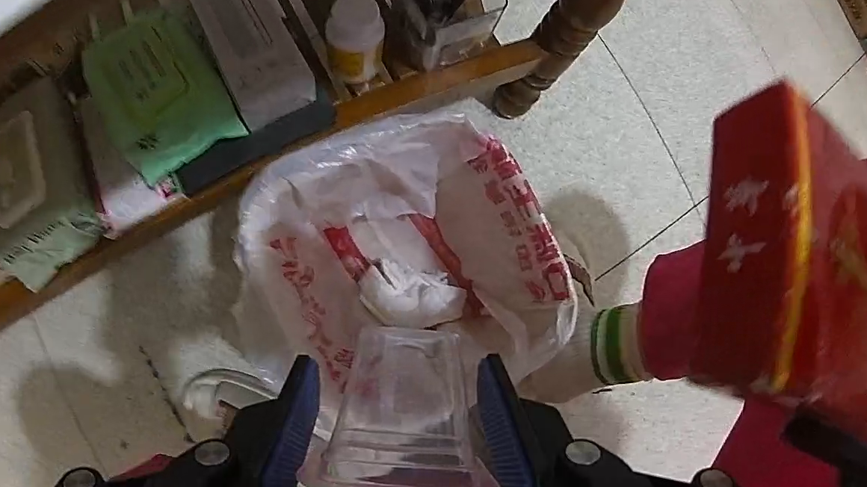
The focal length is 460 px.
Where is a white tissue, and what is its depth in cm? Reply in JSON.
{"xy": [403, 296], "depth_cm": 52.6}
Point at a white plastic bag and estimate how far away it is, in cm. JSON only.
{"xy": [420, 191], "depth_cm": 43.6}
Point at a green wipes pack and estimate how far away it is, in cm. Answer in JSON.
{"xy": [167, 107], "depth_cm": 33.2}
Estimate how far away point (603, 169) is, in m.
0.631
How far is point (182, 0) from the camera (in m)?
0.347
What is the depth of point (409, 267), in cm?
56.1
